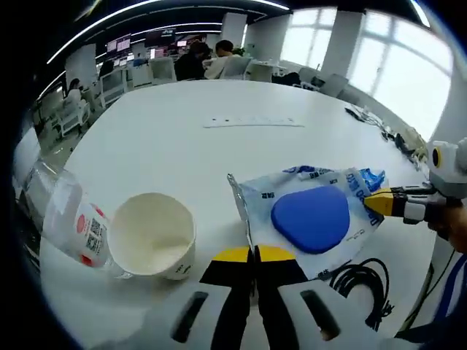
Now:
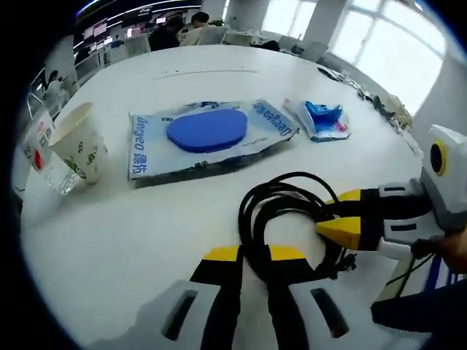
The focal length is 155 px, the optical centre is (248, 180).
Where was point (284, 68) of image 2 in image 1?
[322, 115]
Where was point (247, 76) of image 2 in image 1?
[300, 133]
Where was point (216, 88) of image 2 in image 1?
[281, 153]
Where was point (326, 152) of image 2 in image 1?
hidden
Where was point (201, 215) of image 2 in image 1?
hidden
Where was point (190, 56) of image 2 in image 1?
[230, 96]
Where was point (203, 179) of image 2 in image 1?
hidden
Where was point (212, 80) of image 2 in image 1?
[272, 140]
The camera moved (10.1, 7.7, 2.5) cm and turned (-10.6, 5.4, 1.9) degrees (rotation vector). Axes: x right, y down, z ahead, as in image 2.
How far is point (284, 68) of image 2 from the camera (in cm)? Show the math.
In image 1: (322, 115)
Lens distortion: too large to triangulate
Depth by eye ≈ 49.2 cm
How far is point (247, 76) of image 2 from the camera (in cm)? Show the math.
In image 1: (300, 133)
Lens distortion: too large to triangulate
Depth by eye ≈ 34.6 cm
